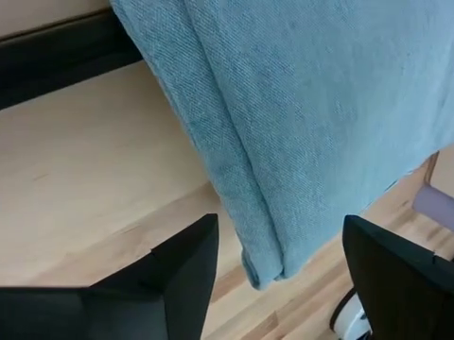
How far are the pincers' tips from the folded hem at (264, 269)? Answer: approx. 6.2 centimeters
